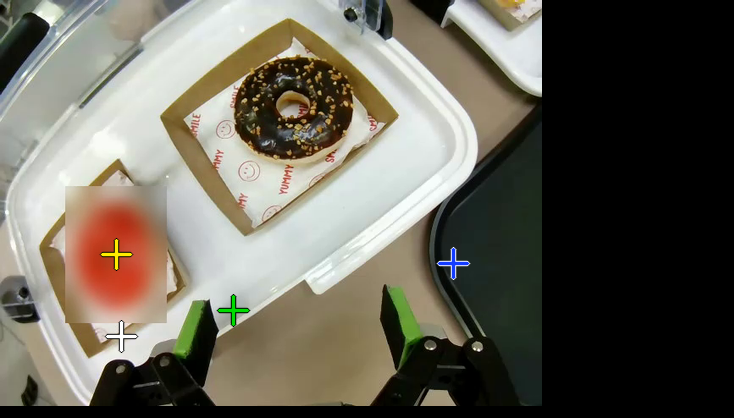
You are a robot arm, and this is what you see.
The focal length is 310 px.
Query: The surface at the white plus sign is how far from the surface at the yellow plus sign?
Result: 8.4 centimetres.
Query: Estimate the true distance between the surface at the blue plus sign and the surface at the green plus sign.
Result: 18.1 centimetres.
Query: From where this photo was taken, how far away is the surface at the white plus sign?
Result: 24.7 centimetres.
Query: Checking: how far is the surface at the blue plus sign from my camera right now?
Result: 21.2 centimetres.
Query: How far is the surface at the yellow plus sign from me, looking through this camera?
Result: 23.1 centimetres.
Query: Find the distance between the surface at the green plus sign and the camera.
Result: 23.4 centimetres.
